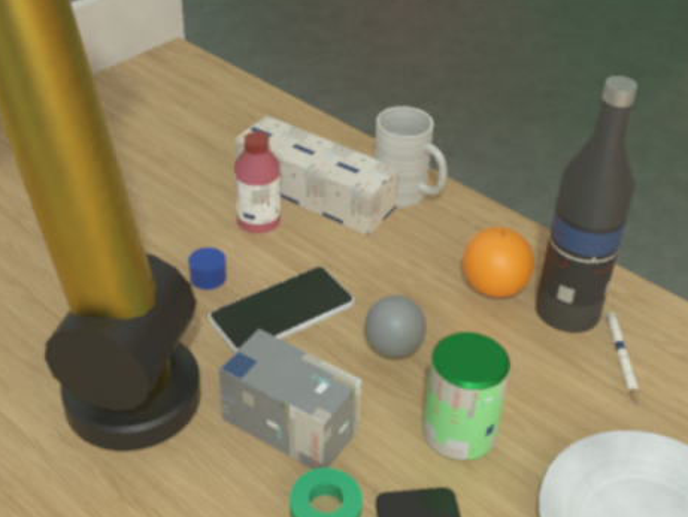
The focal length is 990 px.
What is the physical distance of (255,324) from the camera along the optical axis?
3.586 feet

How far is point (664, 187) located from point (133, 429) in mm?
1806

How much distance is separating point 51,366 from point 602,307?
1.937 feet

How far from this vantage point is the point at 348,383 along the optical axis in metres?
0.943

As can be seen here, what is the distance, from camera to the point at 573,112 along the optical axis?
2.668m

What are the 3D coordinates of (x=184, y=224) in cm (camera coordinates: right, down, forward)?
(-19.9, -4.2, 123.4)

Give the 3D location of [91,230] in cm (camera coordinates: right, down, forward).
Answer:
(-21.2, -2.3, 83.4)

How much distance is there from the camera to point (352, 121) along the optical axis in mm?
2596

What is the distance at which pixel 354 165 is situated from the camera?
1.233m

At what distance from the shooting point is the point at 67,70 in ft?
2.478

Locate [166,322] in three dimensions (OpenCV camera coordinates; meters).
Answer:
(-0.166, 0.059, 0.929)

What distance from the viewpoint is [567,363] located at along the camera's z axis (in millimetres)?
1075

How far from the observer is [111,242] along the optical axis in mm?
851

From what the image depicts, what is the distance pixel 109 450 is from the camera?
3.180 ft
